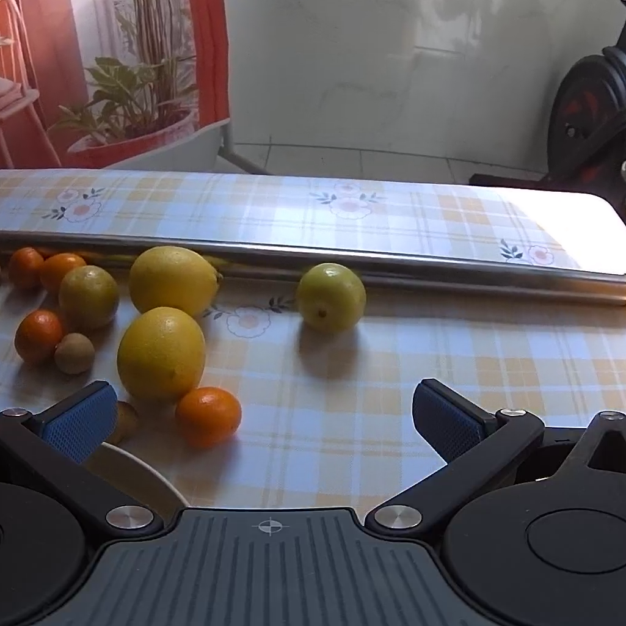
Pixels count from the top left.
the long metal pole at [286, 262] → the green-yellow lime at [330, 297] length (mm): 58
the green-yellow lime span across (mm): 48
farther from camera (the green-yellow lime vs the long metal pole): long metal pole
